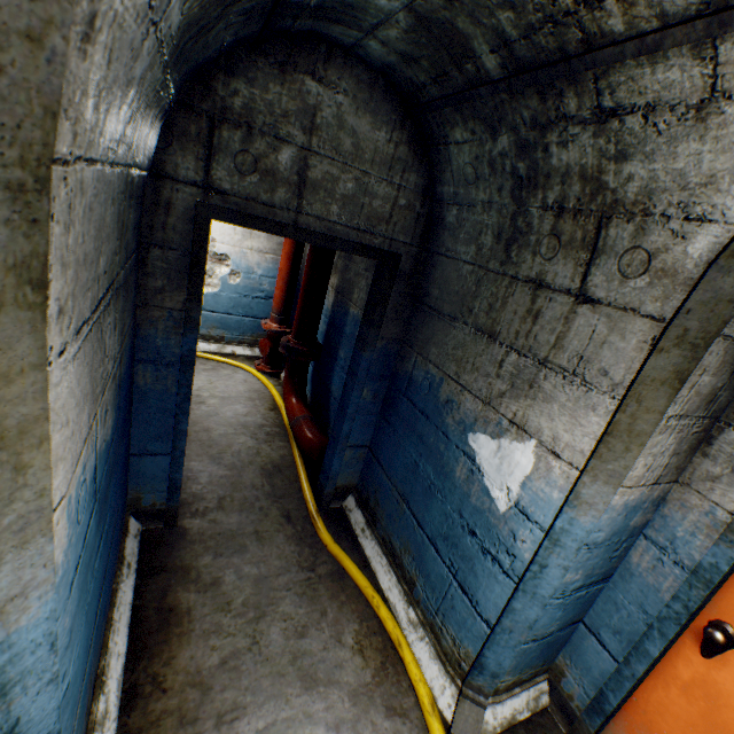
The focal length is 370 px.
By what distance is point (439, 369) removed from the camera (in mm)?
2357

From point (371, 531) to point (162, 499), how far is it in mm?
1541

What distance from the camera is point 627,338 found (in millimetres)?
1392

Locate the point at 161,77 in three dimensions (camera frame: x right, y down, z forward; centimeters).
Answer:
(-62, -88, 111)

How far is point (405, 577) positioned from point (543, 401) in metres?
1.61

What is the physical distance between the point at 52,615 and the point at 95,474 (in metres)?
0.44

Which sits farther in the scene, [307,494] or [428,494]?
[307,494]

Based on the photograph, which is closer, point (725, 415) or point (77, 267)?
point (77, 267)

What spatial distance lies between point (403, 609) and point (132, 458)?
2.00 meters

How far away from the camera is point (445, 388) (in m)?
2.29

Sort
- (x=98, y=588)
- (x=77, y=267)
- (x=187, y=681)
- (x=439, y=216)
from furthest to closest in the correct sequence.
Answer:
(x=439, y=216), (x=187, y=681), (x=98, y=588), (x=77, y=267)

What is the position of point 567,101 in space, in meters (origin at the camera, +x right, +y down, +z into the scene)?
(0.72, -0.96, 1.33)

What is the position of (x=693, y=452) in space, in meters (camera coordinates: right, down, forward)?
(1.47, 0.38, 1.65)

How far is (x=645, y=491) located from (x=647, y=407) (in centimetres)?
49

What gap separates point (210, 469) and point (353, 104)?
2.96 m

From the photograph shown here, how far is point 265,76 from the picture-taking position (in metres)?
1.78

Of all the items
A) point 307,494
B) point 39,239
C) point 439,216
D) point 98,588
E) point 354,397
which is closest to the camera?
point 39,239

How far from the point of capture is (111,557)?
1785 millimetres

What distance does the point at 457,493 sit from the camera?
214cm

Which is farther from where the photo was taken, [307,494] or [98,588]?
[307,494]

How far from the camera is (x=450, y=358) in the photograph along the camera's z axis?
7.48ft

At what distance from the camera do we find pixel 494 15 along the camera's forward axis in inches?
48.9

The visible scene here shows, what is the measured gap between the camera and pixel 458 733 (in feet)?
6.20
